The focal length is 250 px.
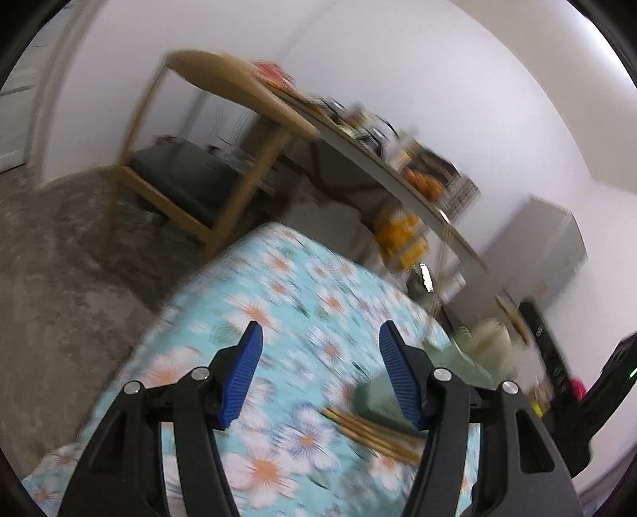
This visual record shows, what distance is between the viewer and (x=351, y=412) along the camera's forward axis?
23.8 cm

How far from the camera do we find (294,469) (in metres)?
0.150

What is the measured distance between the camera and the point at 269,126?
1.267 m

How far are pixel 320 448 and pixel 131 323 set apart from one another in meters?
0.677

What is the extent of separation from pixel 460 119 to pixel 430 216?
1560 mm

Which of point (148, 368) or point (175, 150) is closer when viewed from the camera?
point (148, 368)

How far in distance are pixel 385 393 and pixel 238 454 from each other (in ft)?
0.528

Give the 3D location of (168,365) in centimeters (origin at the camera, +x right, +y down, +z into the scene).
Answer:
(-12.2, 8.0, 15.8)

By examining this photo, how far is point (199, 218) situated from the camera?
1.633ft

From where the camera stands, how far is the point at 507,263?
1543 mm

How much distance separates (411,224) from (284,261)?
1.589 meters

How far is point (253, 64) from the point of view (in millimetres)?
610

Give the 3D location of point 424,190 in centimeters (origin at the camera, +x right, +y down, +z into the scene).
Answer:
(39.9, -28.9, 83.3)

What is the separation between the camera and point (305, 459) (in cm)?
16.3

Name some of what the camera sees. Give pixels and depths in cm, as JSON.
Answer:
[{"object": "floral tablecloth", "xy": [278, 286], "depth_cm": 32.3}, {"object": "basket", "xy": [372, 397], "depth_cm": 24.0}]

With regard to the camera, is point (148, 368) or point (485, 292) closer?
point (148, 368)

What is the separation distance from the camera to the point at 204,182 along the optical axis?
57.6 centimetres

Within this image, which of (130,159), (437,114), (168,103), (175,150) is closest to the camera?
(130,159)
